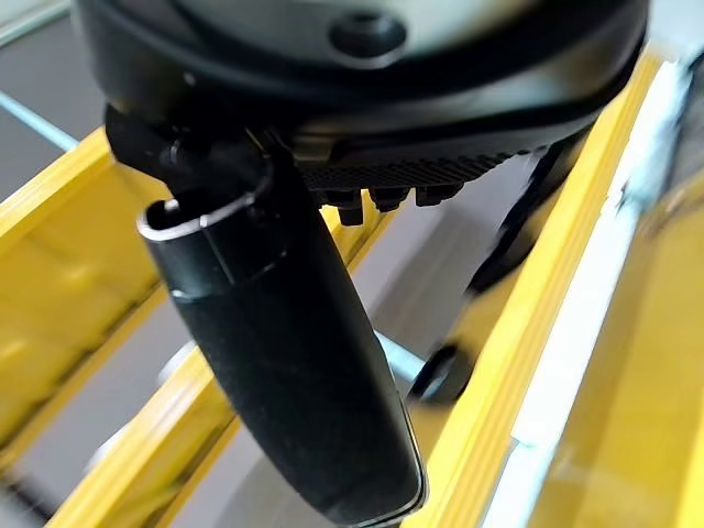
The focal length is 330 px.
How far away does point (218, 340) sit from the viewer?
5.7cm

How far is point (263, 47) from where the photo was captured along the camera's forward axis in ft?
0.14

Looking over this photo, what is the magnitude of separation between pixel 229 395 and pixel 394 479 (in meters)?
0.04

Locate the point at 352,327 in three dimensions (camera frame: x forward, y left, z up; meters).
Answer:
(0.063, 0.000, -0.010)

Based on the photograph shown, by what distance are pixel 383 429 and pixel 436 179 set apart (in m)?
0.06

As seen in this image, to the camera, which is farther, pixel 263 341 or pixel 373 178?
pixel 373 178

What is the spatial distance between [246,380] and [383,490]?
0.04m

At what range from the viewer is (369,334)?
0.223ft

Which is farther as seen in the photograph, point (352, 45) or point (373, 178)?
point (373, 178)

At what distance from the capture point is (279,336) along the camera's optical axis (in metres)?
0.06

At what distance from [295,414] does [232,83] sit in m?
0.06

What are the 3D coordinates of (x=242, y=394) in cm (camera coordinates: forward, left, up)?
(6.2, 2.0, -2.3)

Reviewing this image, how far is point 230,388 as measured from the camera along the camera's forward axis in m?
0.06

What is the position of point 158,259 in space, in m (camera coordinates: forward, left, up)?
(0.055, 0.032, 0.003)

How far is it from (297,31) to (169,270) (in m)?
0.04

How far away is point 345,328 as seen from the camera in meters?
0.06

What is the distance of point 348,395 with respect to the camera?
0.208 feet

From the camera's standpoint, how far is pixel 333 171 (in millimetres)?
68

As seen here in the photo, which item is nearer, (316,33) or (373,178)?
(316,33)

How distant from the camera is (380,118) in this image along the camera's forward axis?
1.95 inches
